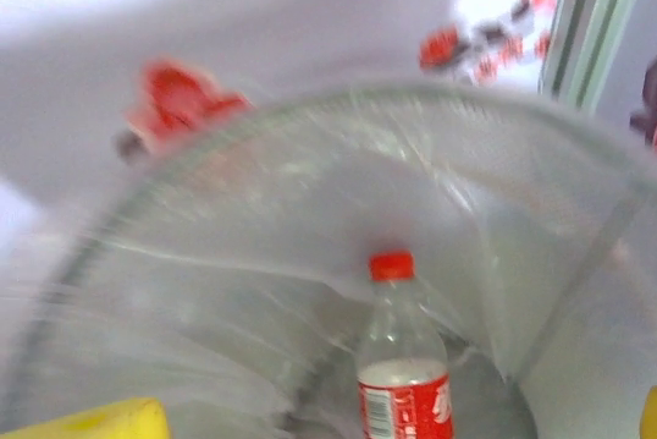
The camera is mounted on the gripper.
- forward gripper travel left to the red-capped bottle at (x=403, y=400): 15.8 cm
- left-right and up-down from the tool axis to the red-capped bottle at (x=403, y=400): right 0.4 cm; down 15.1 cm
